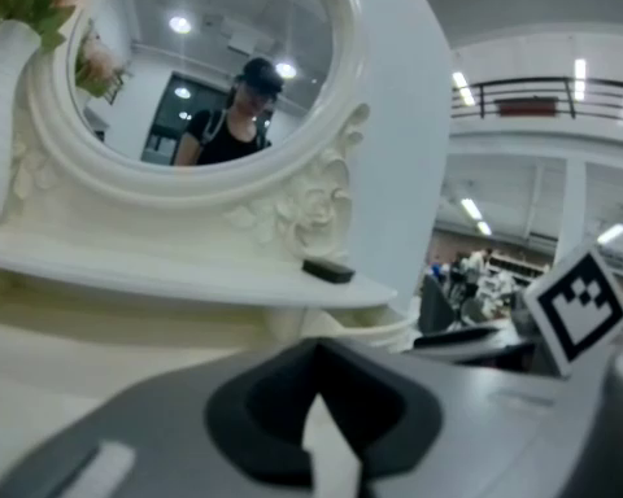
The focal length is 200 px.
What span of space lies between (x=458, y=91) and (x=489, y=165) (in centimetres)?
145.0

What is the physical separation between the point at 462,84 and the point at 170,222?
4367 mm

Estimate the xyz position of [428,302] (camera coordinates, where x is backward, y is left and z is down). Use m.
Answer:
(-1.072, -0.716, 0.335)

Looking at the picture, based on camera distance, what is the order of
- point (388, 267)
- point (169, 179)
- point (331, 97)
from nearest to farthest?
point (169, 179)
point (331, 97)
point (388, 267)

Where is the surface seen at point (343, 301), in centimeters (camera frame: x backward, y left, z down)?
(-22.2, -3.7, 6.1)

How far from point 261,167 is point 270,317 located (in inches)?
8.13

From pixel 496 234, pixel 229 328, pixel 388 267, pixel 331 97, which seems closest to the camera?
pixel 229 328

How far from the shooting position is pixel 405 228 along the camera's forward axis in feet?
1.959

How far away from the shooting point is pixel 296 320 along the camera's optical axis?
22.4cm

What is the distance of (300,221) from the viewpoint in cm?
30.4

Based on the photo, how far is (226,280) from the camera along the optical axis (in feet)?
0.597

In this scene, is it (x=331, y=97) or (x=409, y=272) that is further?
(x=409, y=272)

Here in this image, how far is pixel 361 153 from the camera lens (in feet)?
1.376

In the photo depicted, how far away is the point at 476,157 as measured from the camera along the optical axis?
216.2 centimetres

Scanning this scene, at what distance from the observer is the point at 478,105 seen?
2.060 m

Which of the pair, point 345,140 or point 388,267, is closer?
point 345,140

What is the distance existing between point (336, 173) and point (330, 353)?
300mm

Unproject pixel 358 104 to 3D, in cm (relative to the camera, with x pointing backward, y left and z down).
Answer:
(-30.0, -8.6, -26.4)

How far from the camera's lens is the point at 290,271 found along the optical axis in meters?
0.273

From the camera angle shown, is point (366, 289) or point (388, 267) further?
point (388, 267)

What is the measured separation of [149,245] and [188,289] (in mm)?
123

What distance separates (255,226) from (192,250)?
0.093 m

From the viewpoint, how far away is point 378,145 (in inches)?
17.43
